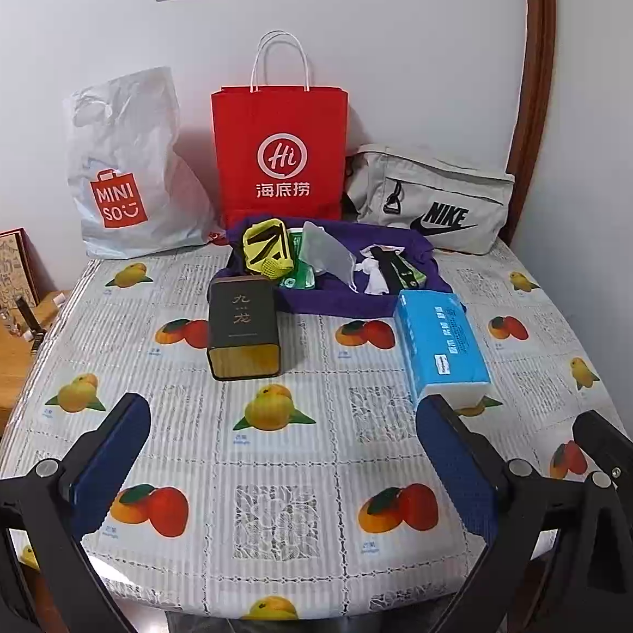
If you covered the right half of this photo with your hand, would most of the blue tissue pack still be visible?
no
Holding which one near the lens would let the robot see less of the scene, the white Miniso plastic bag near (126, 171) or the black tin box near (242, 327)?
the white Miniso plastic bag
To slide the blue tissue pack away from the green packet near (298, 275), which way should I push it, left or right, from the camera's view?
right
